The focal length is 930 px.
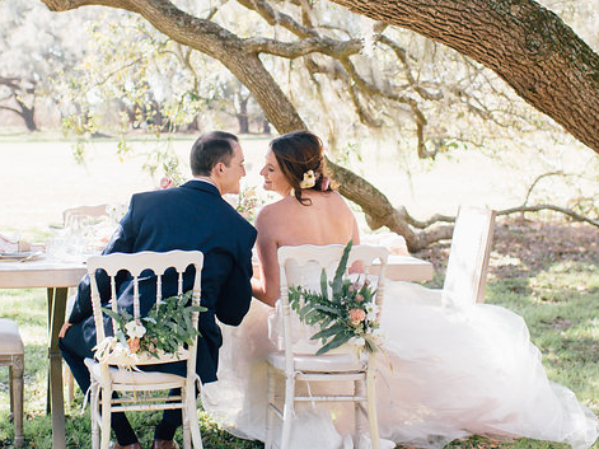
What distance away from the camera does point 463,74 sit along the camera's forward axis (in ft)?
28.7

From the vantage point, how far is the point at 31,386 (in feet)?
16.7

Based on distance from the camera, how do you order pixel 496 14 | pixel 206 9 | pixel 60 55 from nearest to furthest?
pixel 496 14 < pixel 206 9 < pixel 60 55

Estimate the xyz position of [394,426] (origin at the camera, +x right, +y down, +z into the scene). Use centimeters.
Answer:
(42, 89, 429)

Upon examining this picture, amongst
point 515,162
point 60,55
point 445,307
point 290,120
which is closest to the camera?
point 445,307

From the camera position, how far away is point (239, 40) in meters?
6.54

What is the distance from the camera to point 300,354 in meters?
3.83

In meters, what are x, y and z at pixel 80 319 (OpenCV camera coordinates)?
(-0.90, 0.39, 3.82)

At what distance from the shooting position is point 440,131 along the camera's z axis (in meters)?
9.07

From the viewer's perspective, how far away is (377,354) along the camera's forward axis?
3.89 m

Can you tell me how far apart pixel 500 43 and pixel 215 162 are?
1251mm

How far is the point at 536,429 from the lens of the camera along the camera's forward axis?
14.2 feet

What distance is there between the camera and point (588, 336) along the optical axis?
636 cm

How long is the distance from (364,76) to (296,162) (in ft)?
13.8

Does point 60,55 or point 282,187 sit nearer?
point 282,187

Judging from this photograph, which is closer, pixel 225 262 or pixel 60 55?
pixel 225 262

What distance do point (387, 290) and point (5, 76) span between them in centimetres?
3262

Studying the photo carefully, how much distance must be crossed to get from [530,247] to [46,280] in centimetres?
716

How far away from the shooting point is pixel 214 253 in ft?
12.2

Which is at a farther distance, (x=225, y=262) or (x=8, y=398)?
(x=8, y=398)

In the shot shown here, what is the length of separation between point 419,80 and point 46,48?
82.2ft

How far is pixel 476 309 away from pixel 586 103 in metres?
1.19

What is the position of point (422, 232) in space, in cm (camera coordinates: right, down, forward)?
(118, 6, 914)
